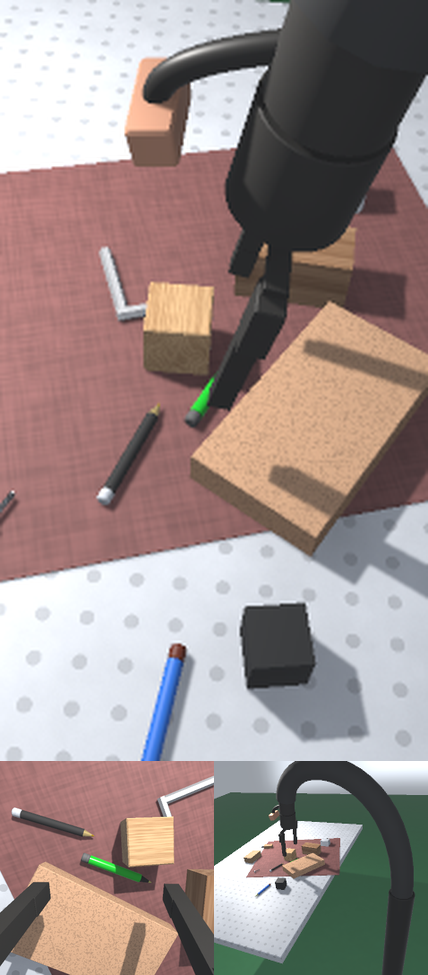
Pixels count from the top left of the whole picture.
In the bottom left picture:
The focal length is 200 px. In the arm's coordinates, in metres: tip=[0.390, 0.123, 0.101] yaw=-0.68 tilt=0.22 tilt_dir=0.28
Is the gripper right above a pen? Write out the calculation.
Pen: at (113, 868)
Where the gripper would land: (103, 873)
Error right in the image ≈ 0.012 m
Error up in the image ≈ 0.007 m
Image right, in the arm's axes = (cos(yaw), sin(yaw)) = (cos(-0.68), sin(-0.68)) = (0.778, -0.629)
Image up, in the arm's axes = (-sin(yaw), cos(yaw)) = (0.629, 0.778)
Move = error right * image right + error up * image up = 0.012 * (0.778, -0.629) + 0.007 * (0.629, 0.778) = (0.014, -0.002) m
Target = tip + move = (0.390, 0.123) + (0.014, -0.002) = (0.404, 0.121) m
Length of the move = sqrt(0.014^2 + (-0.002)^2) = 0.014 m
Lined up (within 0.02 m)? 0.014 < 0.02, so yes
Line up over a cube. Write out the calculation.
Cube: at (147, 841)
Where the gripper would land: (103, 873)
Error right in the image ≈ 0.041 m
Error up in the image ≈ 0.038 m
Image right, in the arm's axes = (cos(yaw), sin(yaw)) = (cos(-0.68), sin(-0.68)) = (0.778, -0.629)
Image up, in the arm's axes = (-sin(yaw), cos(yaw)) = (0.629, 0.778)
Move = error right * image right + error up * image up = 0.041 * (0.778, -0.629) + 0.038 * (0.629, 0.778) = (0.056, 0.004) m
Target = tip + move = (0.390, 0.123) + (0.056, 0.004) = (0.446, 0.127) m
Length of the move = sqrt(0.056^2 + 0.004^2) = 0.056 m
Already lined up (within 0.02 m)? 0.056 >= 0.02, so no
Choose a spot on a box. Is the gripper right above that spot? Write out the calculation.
Box: at (92, 930)
Where the gripper would land: (103, 873)
Error right in the image ≈ -0.011 m
Error up in the image ≈ -0.058 m
Image right, in the arm's axes = (cos(yaw), sin(yaw)) = (cos(-0.68), sin(-0.68)) = (0.778, -0.629)
Image up, in the arm's axes = (-sin(yaw), cos(yaw)) = (0.629, 0.778)
Move = error right * image right + error up * image up = -0.011 * (0.778, -0.629) + (-0.058) * (0.629, 0.778) = (-0.045, -0.038) m
Target = tip + move = (0.390, 0.123) + (-0.045, -0.038) = (0.345, 0.085) m
Length of the move = sqrt((-0.045)^2 + (-0.038)^2) = 0.059 m
Lined up (within 0.02 m)? 0.059 >= 0.02, so no
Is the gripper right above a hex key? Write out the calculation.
Hex key: at (184, 793)
Where the gripper would land: (103, 873)
Error right in the image ≈ 0.092 m
Error up in the image ≈ 0.093 m
Image right, in the arm's axes = (cos(yaw), sin(yaw)) = (cos(-0.68), sin(-0.68)) = (0.778, -0.629)
Image up, in the arm's axes = (-sin(yaw), cos(yaw)) = (0.629, 0.778)
Move = error right * image right + error up * image up = 0.092 * (0.778, -0.629) + 0.093 * (0.629, 0.778) = (0.130, 0.014) m
Target = tip + move = (0.390, 0.123) + (0.130, 0.014) = (0.520, 0.137) m
Length of the move = sqrt(0.130^2 + 0.014^2) = 0.131 m
Lined up (within 0.02 m)? 0.131 >= 0.02, so no
